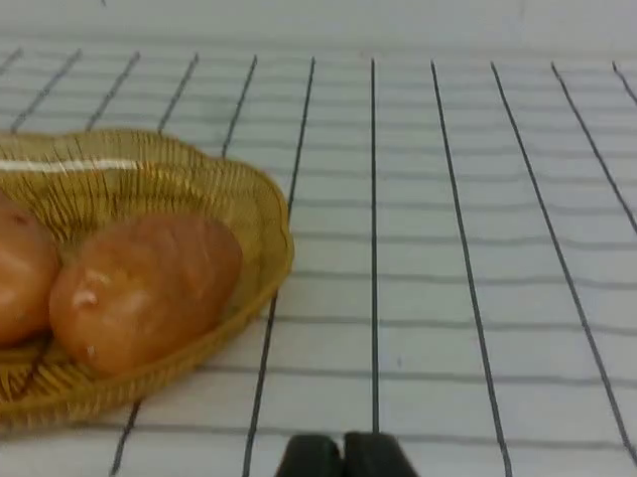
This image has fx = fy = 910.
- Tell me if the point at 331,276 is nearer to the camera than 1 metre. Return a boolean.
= true
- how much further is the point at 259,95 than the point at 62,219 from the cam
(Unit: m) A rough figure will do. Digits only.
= 0.19
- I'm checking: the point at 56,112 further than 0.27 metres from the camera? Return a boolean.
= true
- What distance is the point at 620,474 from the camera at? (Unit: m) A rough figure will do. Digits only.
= 0.34
